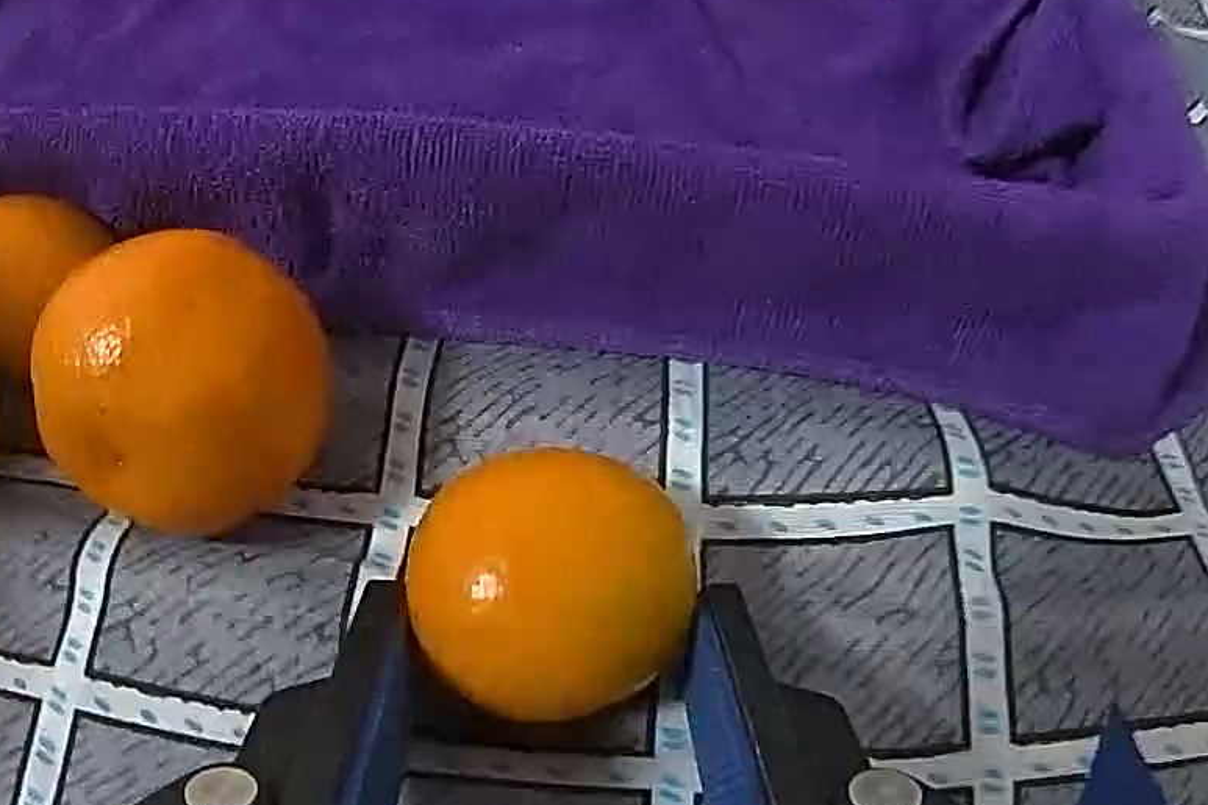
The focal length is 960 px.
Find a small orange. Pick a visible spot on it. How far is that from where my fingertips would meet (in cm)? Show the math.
Where the fingertips would meet: at (558, 631), depth ≈ 12.9 cm
Small orange: at (552, 582), depth ≈ 10.0 cm
Ahead = object depth - fingertip depth = 10.0 - 12.9 = -2.9 cm
Right of the fingertips ≈ -0.1 cm
Down from the fingertips ≈ -1.4 cm
Total distance = √(ahead² + right² + down²) = √((-2.9)² + (-0.1)² + (-1.4)²) = 3.2 cm
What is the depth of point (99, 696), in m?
0.118
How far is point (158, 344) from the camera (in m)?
0.115
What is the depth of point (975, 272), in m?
0.128
